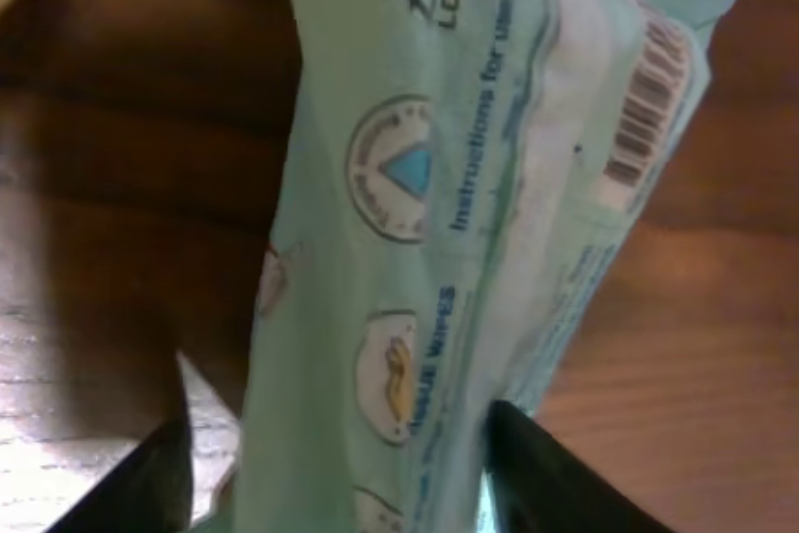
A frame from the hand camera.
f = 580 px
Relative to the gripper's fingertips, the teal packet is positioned 26 mm to the right, 60 mm up and 10 mm forward.
